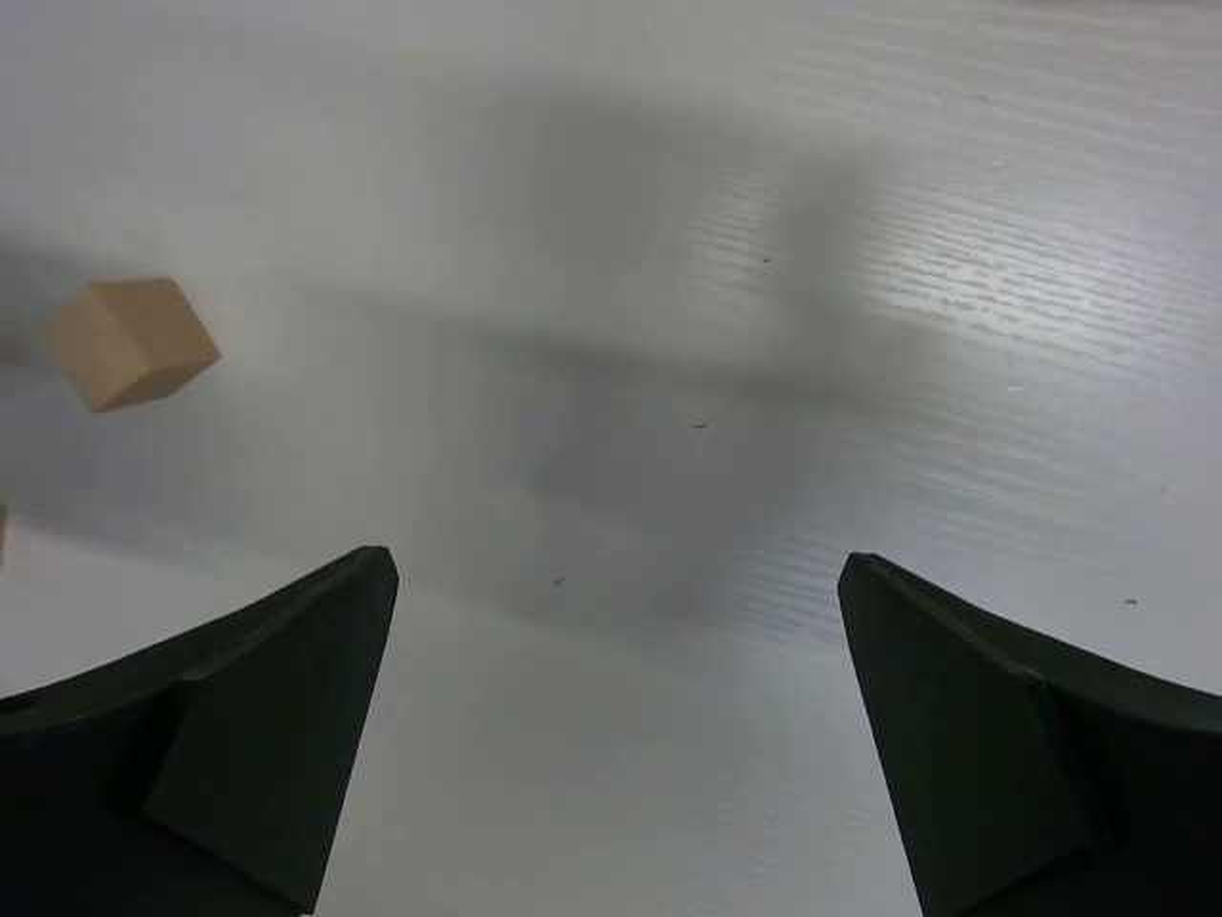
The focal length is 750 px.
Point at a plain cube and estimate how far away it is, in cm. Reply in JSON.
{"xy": [128, 342], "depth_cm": 22.0}
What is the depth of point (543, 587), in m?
0.238
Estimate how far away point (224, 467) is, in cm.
25.5
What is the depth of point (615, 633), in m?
0.237
